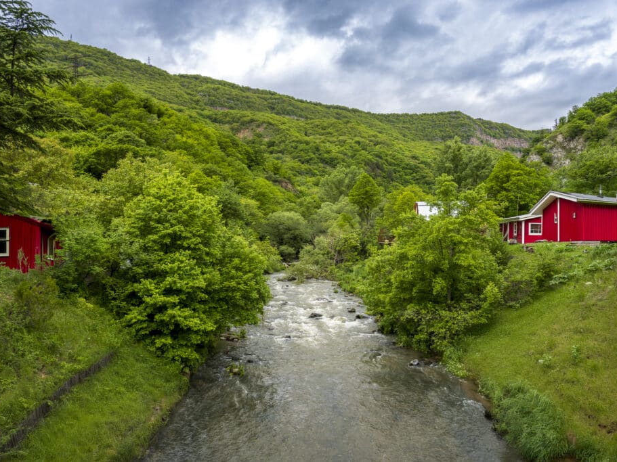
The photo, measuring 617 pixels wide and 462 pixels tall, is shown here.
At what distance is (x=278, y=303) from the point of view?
36.1 m

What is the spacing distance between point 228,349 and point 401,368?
10234mm

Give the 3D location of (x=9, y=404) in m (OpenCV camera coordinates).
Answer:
(-7.93, 4.60, 10.49)

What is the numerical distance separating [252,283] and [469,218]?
12467 mm

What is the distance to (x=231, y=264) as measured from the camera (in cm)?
2037

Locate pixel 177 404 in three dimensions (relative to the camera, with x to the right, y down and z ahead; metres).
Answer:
(-5.56, 7.35, 16.64)

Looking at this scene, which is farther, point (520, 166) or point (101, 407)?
point (520, 166)

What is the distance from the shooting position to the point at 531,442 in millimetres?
12715

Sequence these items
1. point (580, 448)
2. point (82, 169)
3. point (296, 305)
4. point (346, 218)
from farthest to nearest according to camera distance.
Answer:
point (346, 218) > point (82, 169) > point (296, 305) > point (580, 448)

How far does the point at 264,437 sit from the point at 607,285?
59.0 feet

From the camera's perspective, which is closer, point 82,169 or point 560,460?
point 560,460

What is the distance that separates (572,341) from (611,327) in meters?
1.64

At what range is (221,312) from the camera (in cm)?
1976

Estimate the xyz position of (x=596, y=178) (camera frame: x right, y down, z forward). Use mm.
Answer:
(33930, -6219, 45340)

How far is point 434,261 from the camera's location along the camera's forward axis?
2262 cm

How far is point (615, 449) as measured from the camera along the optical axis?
437 inches

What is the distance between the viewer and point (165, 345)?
1828cm

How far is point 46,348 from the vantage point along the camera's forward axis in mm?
13585

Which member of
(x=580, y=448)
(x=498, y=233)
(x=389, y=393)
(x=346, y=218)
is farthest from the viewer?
(x=346, y=218)

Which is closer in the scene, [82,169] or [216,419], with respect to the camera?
[216,419]

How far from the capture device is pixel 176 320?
17.9 m

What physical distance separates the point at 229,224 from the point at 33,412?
3772 centimetres

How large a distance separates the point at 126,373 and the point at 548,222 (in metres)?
36.8
